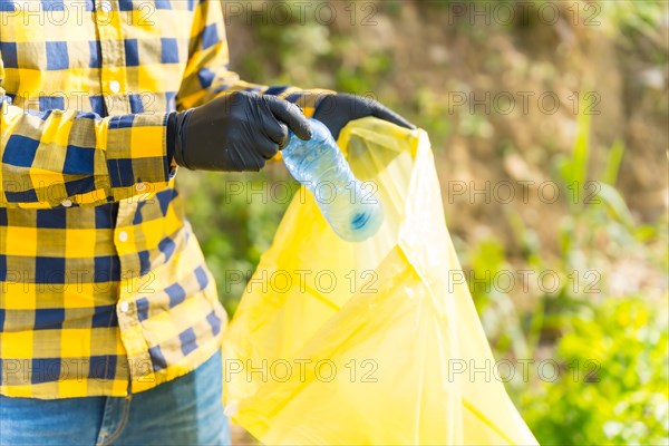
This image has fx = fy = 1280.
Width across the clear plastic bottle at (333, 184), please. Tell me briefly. Measured across, the clear plastic bottle at (333, 184) comes to 0.05 m.
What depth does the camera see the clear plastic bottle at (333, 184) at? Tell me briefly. In this image, the depth of the clear plastic bottle at (333, 184) is roughly 1.50 m.
